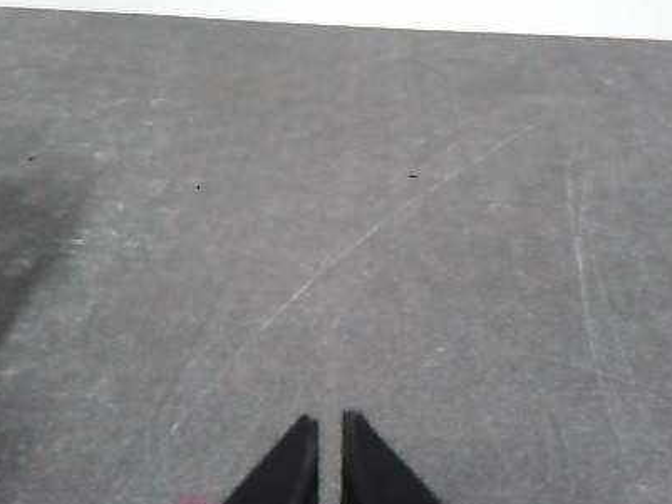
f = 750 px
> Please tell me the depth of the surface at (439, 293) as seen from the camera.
353 mm
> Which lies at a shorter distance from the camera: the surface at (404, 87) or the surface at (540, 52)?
the surface at (404, 87)
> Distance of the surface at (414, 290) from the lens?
353 mm
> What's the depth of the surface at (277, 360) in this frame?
307 mm
